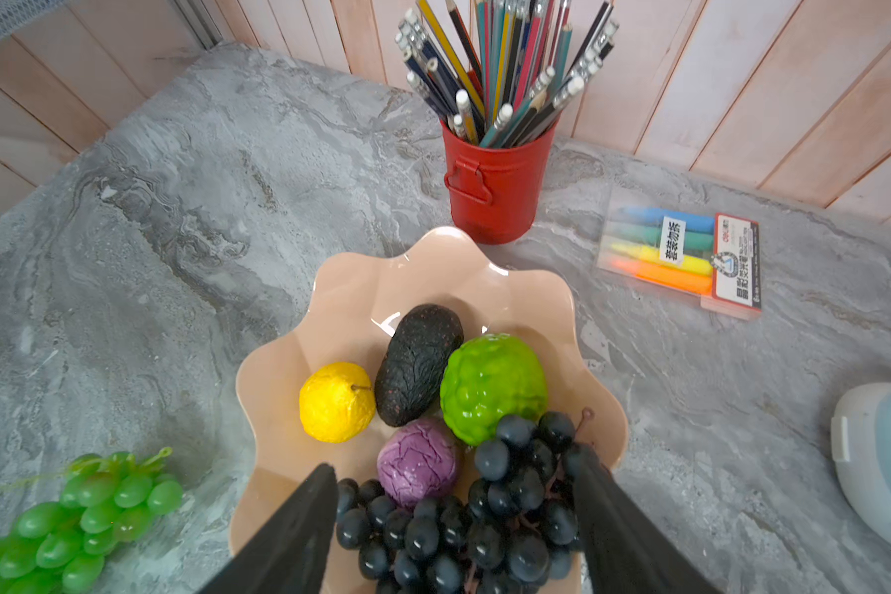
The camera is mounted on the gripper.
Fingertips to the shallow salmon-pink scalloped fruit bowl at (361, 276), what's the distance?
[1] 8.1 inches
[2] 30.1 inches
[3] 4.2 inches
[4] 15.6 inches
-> 1
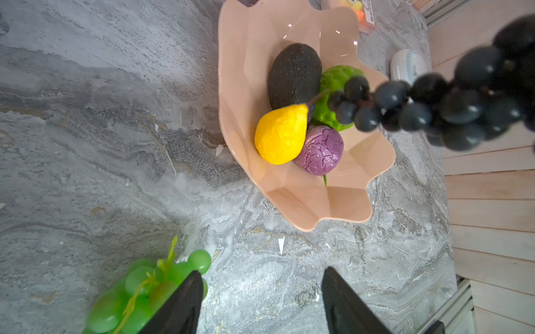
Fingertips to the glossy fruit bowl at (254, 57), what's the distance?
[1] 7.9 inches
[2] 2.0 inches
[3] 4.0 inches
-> 1
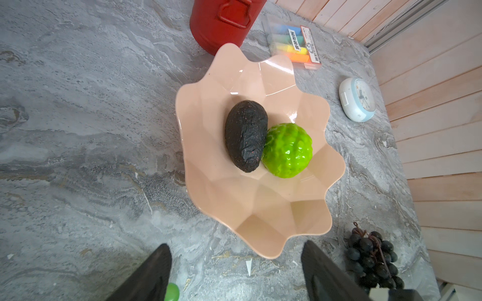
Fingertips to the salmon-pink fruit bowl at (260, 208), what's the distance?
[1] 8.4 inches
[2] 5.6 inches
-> 2
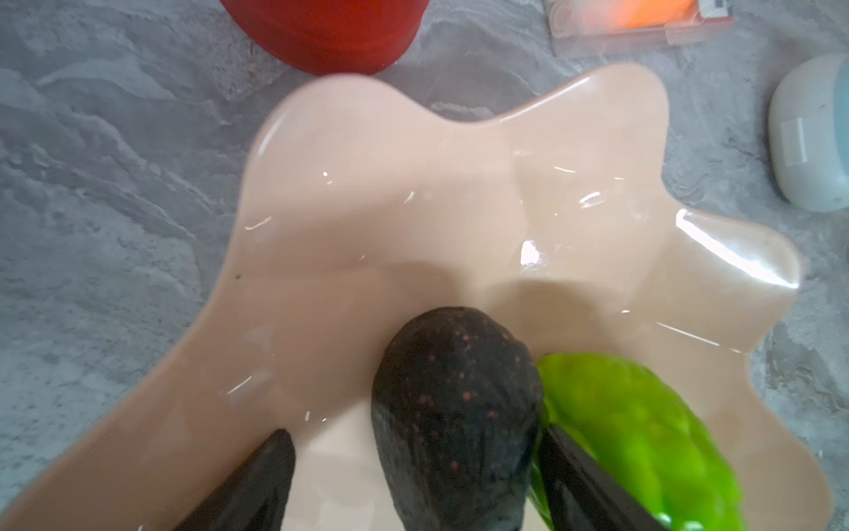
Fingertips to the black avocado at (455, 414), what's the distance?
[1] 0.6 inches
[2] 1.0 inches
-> 2
